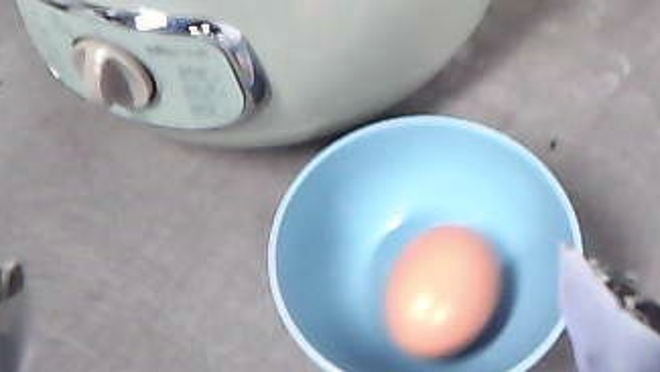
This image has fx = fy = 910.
### So the gripper opens to 6 cm. Is the egg at [443, 281] narrow enough for it? Write 1 for yes and 0 for no.
1

### Which direction on screen, down or up, brings the egg at [443, 281] to the blue bowl at [403, 175]?
up

### Right or left: which way would the egg at [443, 281] need to move to be horizontally centred in the frame?
left

